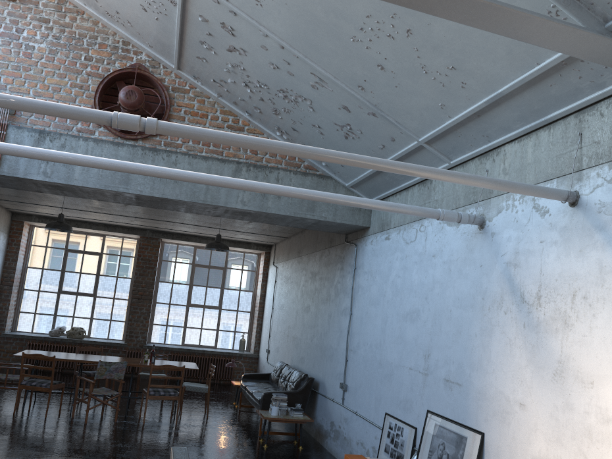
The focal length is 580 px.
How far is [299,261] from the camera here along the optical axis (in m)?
12.9

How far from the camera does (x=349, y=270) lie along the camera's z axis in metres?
9.33

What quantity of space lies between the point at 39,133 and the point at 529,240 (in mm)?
6198

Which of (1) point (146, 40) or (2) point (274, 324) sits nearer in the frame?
(1) point (146, 40)

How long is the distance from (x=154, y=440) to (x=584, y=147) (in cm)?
719

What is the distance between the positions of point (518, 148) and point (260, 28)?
9.04 feet

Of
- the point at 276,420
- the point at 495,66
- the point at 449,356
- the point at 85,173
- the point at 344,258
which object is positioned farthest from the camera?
the point at 344,258

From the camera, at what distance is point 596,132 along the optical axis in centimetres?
414

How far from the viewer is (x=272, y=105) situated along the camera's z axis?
7.47 metres

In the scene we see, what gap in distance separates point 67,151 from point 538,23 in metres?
6.26

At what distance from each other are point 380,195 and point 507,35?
4741 millimetres

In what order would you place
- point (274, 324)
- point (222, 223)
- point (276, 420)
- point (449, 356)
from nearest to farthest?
point (449, 356)
point (276, 420)
point (222, 223)
point (274, 324)

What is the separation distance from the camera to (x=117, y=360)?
419 inches

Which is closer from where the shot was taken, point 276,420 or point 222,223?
point 276,420

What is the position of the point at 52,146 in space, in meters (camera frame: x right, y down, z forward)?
(-3.32, -1.09, 7.67)

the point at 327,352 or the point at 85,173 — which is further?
the point at 327,352

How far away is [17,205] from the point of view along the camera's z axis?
1382 centimetres

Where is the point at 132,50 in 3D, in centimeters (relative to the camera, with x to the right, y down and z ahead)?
(-242, -250, 817)

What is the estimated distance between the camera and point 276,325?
14391 millimetres

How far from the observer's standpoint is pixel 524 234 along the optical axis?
15.9ft

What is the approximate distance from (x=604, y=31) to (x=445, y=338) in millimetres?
3342

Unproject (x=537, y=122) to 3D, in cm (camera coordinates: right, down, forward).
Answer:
(189, -88, 474)

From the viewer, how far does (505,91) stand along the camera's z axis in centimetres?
461
